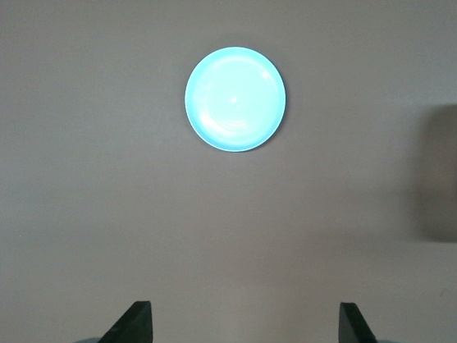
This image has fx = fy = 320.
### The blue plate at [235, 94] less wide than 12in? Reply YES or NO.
YES.

